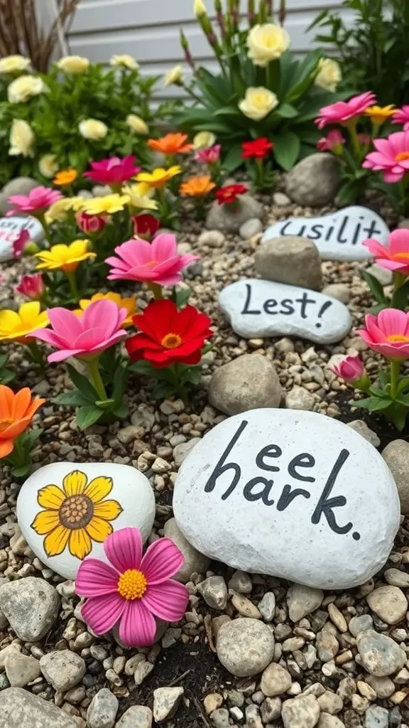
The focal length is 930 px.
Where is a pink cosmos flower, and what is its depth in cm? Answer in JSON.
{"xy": [132, 586], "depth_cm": 55.8}
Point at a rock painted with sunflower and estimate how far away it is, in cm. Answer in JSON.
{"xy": [81, 510], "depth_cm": 60.9}
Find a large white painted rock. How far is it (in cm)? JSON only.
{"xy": [289, 498], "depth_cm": 58.2}
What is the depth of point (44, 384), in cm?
76.9
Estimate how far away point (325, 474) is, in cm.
58.9
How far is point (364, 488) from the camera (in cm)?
58.1
